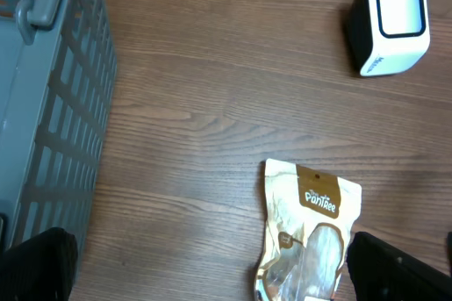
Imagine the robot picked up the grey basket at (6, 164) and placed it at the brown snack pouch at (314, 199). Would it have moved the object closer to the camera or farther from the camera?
farther
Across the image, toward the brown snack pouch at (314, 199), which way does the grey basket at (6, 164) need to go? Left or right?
right
